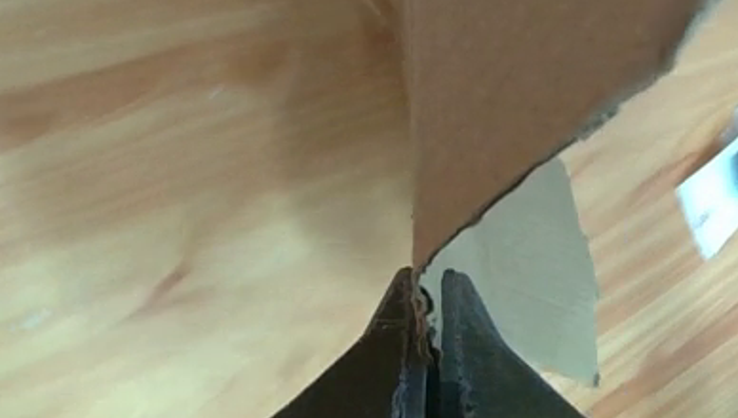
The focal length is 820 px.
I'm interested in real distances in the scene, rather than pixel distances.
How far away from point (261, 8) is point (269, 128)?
0.04 meters

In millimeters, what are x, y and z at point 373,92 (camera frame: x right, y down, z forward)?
(2, -40, 281)

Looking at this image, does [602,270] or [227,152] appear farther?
[602,270]

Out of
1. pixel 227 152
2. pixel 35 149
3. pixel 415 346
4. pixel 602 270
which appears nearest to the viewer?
pixel 415 346

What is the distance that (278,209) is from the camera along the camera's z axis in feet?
0.89

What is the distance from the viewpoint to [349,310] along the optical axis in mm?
292

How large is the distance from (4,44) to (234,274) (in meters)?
0.09

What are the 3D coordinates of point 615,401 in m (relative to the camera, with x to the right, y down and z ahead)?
(0.116, 0.091, 0.379)

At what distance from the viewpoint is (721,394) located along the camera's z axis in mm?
427

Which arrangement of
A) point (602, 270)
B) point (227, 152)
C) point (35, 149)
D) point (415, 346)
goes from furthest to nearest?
point (602, 270) → point (227, 152) → point (35, 149) → point (415, 346)

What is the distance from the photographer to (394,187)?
292mm

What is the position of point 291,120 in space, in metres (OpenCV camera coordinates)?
(-0.024, -0.028, 0.267)

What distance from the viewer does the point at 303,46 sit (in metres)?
0.26

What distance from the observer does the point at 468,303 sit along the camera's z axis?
12.5 centimetres

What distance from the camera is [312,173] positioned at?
0.900 feet

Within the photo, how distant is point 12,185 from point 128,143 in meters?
0.03

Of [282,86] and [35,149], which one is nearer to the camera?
[35,149]

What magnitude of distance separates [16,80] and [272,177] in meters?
0.08

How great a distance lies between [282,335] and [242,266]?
2.9 centimetres

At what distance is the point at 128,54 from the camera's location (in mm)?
237

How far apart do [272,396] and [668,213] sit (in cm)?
20.5

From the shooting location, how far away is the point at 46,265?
0.777ft

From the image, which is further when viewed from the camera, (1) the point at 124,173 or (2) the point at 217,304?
(2) the point at 217,304
